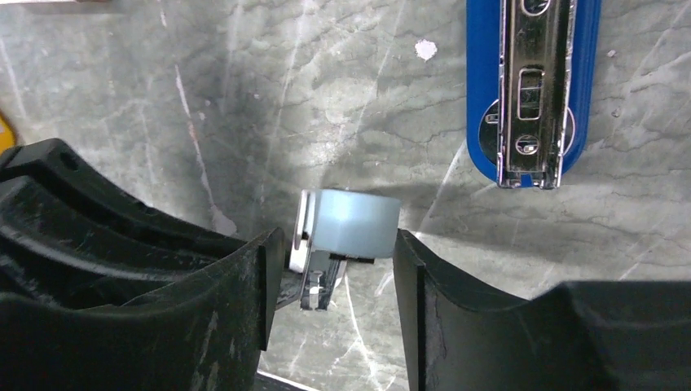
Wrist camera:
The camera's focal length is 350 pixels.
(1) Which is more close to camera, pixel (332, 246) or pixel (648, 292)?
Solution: pixel (648, 292)
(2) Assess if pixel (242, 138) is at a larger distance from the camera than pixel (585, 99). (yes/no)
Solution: yes
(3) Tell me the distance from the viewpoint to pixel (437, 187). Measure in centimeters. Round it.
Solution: 15
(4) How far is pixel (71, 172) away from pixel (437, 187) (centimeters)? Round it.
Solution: 14
